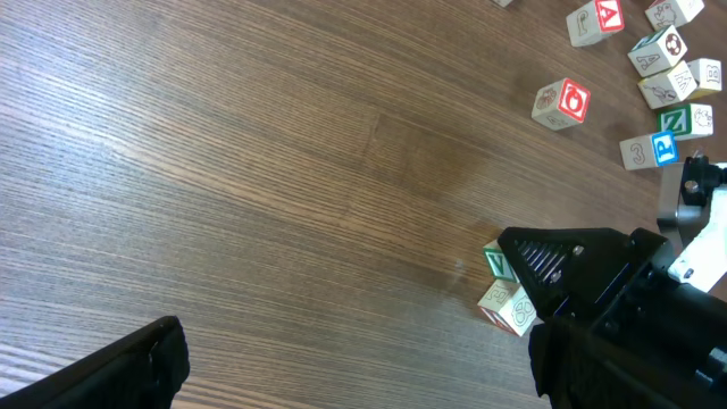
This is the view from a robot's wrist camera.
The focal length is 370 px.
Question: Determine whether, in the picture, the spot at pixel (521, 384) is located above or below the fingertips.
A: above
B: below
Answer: B

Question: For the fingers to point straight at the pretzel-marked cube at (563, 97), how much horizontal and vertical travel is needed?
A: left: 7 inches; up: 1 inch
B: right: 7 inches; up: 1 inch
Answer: B

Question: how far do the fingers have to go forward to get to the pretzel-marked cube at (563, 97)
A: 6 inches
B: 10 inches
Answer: B

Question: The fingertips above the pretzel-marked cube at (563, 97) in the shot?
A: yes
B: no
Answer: B

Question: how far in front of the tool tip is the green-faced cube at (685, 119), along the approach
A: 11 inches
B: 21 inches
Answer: A

